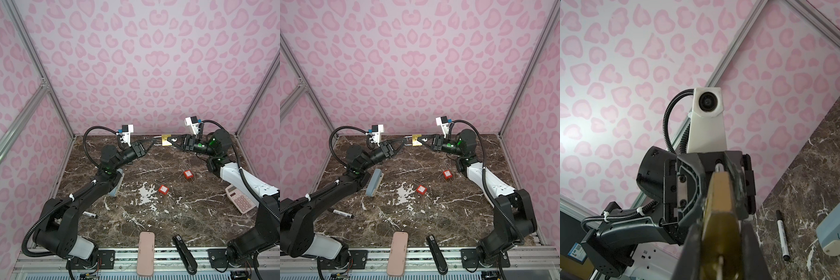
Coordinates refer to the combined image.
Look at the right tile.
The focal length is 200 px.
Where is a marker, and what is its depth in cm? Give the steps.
Pixel: (782, 235)
Edges: (778, 210), (787, 261)
Size in pixels = sqrt((787 - 778)^2 + (261 - 210)^2) = 52 px
Actual size ≈ 13.8 cm
Depth = focal length * actual size / size in pixels = 200 * 13.8 / 52 = 53.1 cm
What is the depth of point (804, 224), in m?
0.523
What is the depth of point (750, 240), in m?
0.073
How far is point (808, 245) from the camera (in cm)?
48.2
